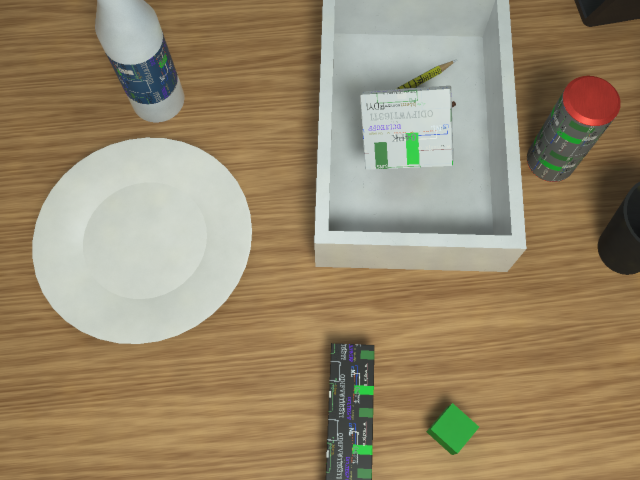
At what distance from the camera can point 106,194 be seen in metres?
0.766

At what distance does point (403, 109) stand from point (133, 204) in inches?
12.05

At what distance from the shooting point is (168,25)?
0.844 metres

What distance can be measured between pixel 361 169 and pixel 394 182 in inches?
1.53

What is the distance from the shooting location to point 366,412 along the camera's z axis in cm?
65.5

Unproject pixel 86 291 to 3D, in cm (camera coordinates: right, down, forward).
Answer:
(-23.9, 5.3, 72.6)

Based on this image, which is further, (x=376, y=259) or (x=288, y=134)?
(x=288, y=134)

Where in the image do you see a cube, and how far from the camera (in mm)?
(452, 429), 656 mm

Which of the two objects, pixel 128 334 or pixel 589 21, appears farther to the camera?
pixel 589 21

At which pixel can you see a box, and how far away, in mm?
(407, 127), 679 mm

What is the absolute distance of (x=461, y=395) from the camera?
2.289ft

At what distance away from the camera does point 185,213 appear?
2.491ft

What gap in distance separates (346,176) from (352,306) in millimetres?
145

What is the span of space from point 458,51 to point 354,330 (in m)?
0.352

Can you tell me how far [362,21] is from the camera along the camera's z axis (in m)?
0.812

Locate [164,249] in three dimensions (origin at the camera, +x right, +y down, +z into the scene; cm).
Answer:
(-16.4, 1.0, 74.6)

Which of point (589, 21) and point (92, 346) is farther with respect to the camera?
point (589, 21)

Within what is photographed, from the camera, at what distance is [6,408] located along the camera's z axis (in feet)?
2.283

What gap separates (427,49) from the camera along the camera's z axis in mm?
827
